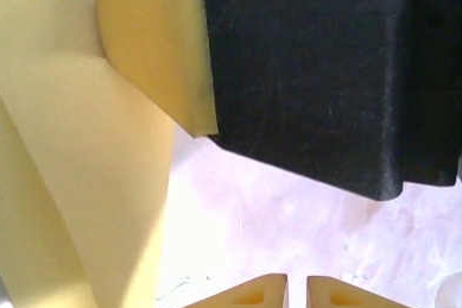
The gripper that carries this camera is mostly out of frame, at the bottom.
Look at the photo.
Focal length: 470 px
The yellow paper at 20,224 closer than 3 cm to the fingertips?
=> Nope
